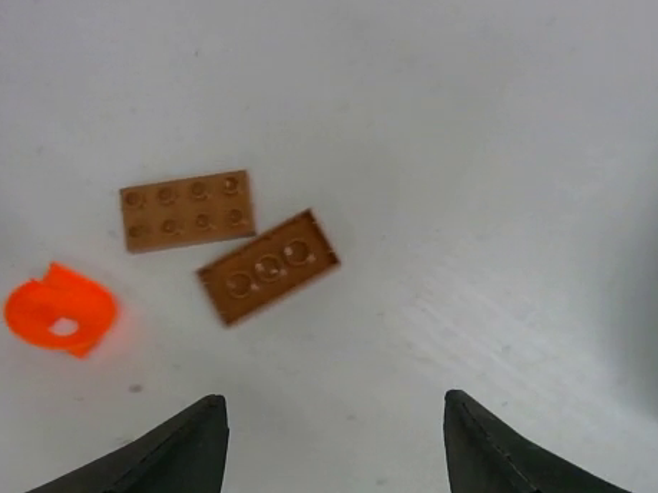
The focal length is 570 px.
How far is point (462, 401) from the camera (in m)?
0.131
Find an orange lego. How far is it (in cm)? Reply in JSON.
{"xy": [63, 297], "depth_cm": 27.5}
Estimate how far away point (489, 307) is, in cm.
28.5
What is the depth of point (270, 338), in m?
0.282
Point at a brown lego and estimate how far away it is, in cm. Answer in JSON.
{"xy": [293, 254], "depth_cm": 27.8}
